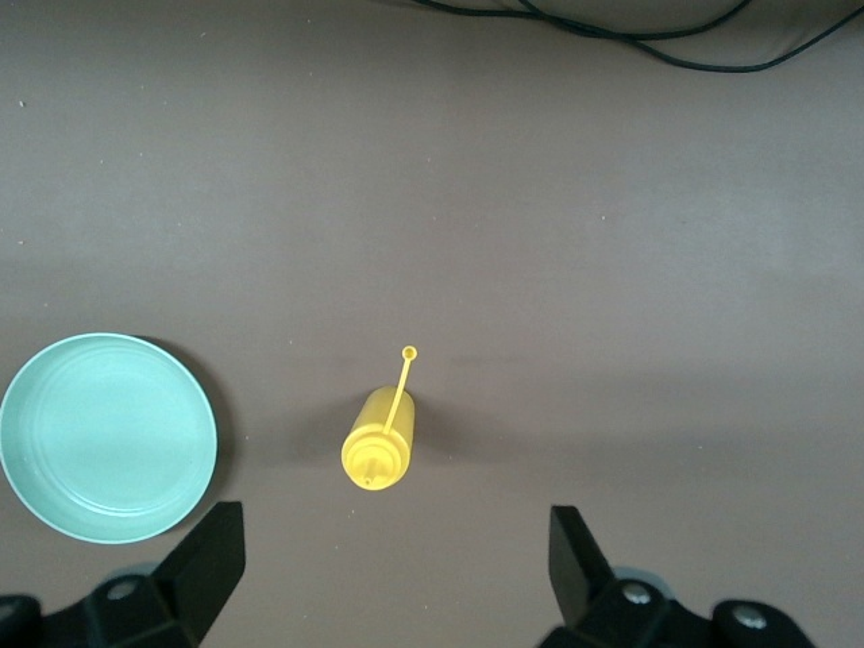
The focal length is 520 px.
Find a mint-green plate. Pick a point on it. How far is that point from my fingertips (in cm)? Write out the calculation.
Where the fingertips would meet: pixel (401, 516), depth: about 16.4 cm
Mint-green plate: pixel (110, 425), depth: about 49.4 cm
Ahead = object depth - fingertip depth = 49.4 - 16.4 = 33.0 cm
Right of the fingertips: about -30.0 cm
Down from the fingertips: about 3.5 cm
Distance = sqrt(ahead^2 + right^2 + down^2) = sqrt(33.0^2 + (-30.0)^2 + 3.5^2) = 44.7 cm
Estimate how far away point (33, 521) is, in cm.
50.6
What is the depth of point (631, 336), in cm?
50.2
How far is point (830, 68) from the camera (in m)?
0.483
